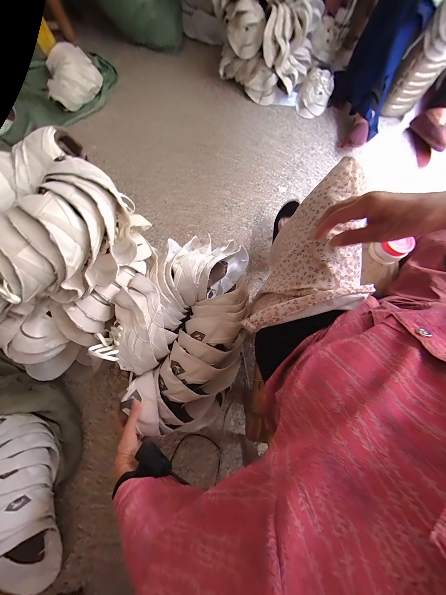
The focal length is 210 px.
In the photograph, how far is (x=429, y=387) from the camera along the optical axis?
16.8 cm

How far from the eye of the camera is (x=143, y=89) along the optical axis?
47.19 inches

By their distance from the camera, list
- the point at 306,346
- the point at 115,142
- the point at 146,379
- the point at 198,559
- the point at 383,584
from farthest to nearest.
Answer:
the point at 115,142
the point at 146,379
the point at 306,346
the point at 198,559
the point at 383,584

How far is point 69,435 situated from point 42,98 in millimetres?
1638

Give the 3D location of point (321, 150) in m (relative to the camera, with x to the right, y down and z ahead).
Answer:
(0.500, -0.742, 1.062)

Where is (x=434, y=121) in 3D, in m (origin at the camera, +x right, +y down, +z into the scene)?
(1.057, -0.877, 1.050)

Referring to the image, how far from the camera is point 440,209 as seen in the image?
0.761 ft

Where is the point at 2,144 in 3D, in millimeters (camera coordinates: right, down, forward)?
(-1080, -749, 1029)

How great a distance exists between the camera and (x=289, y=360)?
1.172 feet

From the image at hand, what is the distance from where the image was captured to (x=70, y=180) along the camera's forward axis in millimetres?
410

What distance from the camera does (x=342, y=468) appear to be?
154mm

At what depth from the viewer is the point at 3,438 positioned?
0.592 m

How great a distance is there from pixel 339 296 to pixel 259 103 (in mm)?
1289

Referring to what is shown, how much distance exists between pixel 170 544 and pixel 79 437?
659 millimetres

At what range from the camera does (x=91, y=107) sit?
45.32 inches

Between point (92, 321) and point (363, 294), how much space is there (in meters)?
0.557

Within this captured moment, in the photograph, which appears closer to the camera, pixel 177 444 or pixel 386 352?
pixel 386 352

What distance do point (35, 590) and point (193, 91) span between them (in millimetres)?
2070

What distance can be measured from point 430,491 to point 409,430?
37mm

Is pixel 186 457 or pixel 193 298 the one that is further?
pixel 186 457

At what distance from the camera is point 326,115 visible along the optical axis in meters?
1.117

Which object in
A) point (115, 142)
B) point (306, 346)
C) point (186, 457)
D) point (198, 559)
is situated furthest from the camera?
point (115, 142)

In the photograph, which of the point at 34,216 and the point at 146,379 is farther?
the point at 146,379
